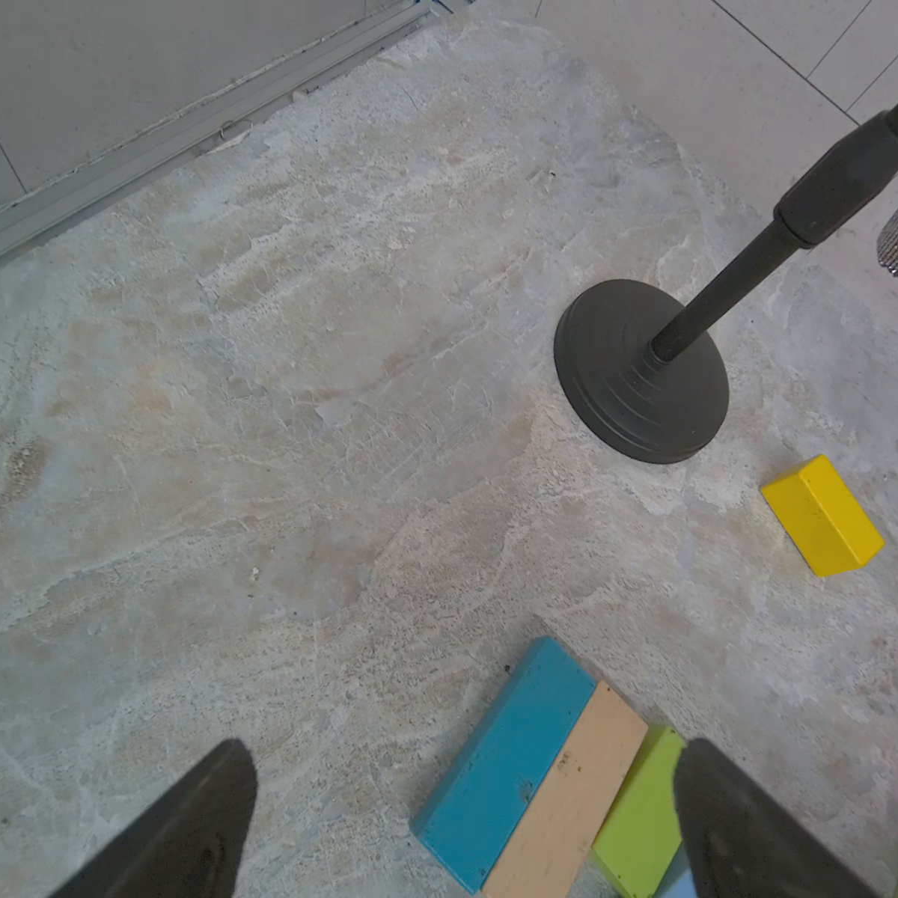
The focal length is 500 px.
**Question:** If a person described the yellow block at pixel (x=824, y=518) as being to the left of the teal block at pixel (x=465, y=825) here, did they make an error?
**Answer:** yes

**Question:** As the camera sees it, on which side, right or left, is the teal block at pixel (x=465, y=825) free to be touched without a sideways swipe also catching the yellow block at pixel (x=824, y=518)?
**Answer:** left

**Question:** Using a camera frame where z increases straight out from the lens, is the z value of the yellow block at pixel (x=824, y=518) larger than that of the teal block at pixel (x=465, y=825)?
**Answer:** yes

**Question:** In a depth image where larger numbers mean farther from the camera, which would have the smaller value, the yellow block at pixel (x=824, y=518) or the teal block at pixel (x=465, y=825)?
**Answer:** the teal block

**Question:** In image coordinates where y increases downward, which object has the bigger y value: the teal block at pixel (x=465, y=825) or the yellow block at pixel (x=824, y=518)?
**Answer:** the teal block

